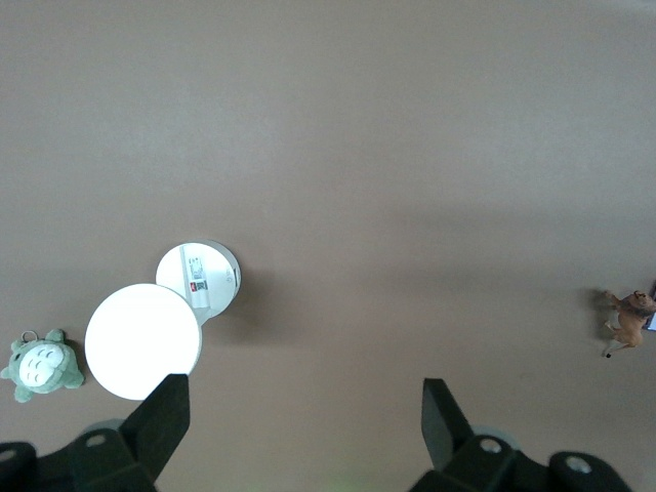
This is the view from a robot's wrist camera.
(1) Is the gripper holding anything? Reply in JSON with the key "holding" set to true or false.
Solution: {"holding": false}
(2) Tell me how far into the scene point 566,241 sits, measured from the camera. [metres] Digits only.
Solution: 0.613
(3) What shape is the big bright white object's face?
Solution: It is round, like a flat circle.
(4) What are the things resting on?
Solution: They are on a plain, smooth, beige-grey surface.
